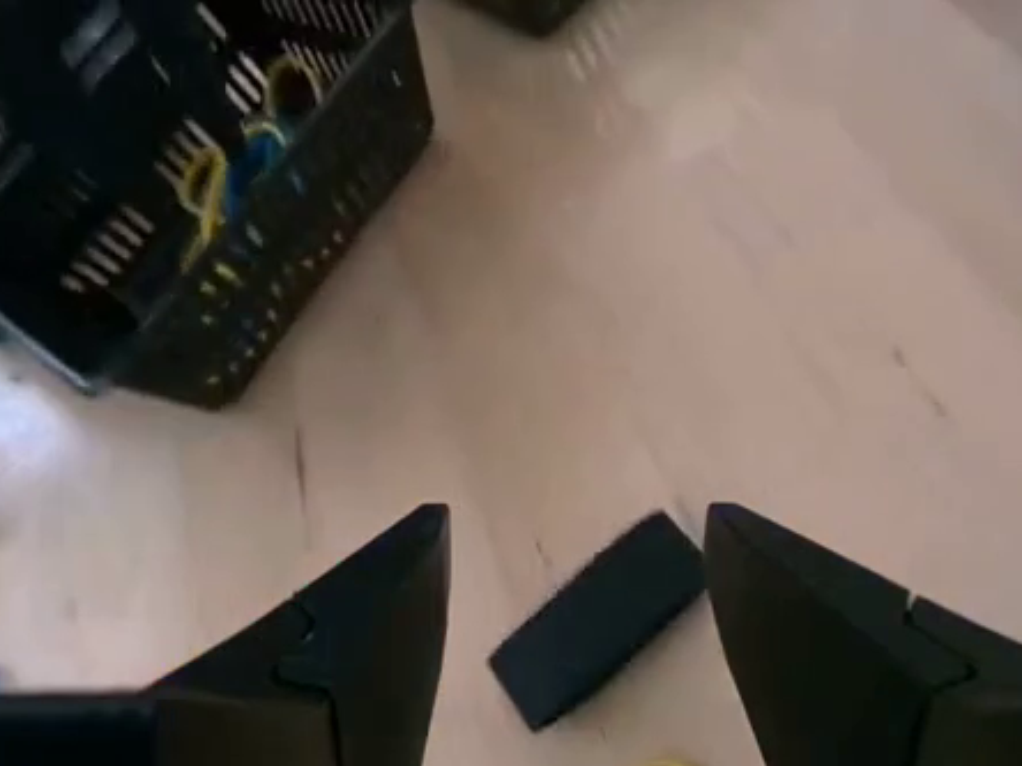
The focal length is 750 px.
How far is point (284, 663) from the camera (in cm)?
6.2
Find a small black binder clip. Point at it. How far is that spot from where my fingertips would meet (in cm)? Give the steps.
Where the fingertips would meet: at (589, 537), depth ≈ 10.9 cm
Small black binder clip: at (595, 619), depth ≈ 16.5 cm
Forward = object depth - fingertip depth = 16.5 - 10.9 = 5.6 cm
Right of the fingertips ≈ 0.7 cm
Down from the fingertips ≈ 2.8 cm
Distance = √(forward² + right² + down²) = √(5.6² + 0.7² + 2.8²) = 6.3 cm
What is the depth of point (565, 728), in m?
0.175
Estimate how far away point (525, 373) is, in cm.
21.9
